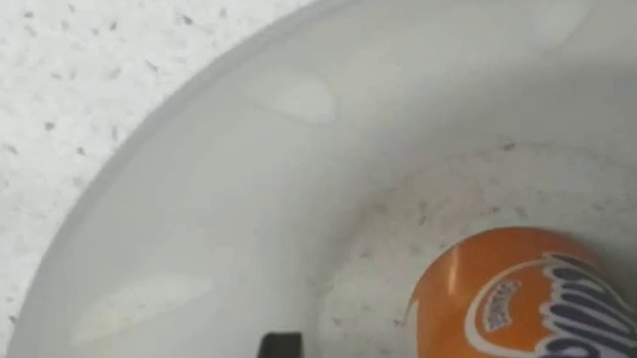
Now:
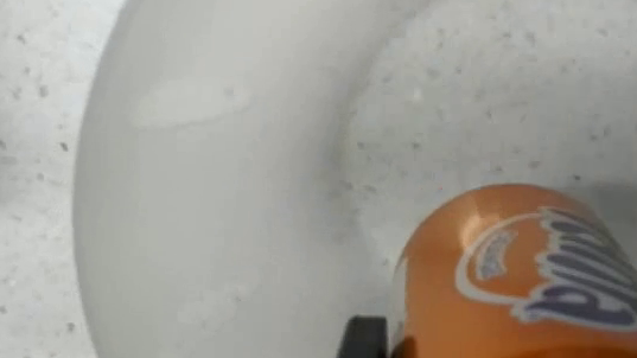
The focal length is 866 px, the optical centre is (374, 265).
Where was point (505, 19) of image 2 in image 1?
[493, 193]
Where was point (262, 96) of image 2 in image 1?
[227, 282]
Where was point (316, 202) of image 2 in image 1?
out of view
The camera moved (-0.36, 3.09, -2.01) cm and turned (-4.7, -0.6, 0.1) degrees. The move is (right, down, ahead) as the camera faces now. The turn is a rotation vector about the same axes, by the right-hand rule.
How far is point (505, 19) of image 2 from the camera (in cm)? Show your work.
Same point in image 1: (493, 193)
Lens distortion: small
With the camera's turn undone = (493, 193) rotated by (4.7, 0.6, -0.1) degrees = (503, 120)
Shift in y = 120 - 19 = 101 px
Pixels from centre = 120 - 265 = -145 px
Depth = (focal length * move down - pixels from centre * move ahead) / shift = (866 * 3.09 - (-145) * (-2.01)) / 101 = (2675.94 - 291.45) / 101 = 2384.49 / 101 = 23.6 cm
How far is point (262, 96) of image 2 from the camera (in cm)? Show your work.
Same point in image 1: (227, 282)
Lens distortion: small
With the camera's turn undone = (227, 282) rotated by (4.7, 0.6, -0.1) degrees = (236, 211)
Shift in y = 211 - 96 = 115 px
Pixels from centre = 211 - 265 = -54 px
Depth = (focal length * move down - pixels from centre * move ahead) / shift = (866 * 3.09 - (-54) * (-2.01)) / 115 = (2675.94 - 108.54) / 115 = 2567.4 / 115 = 22.3 cm
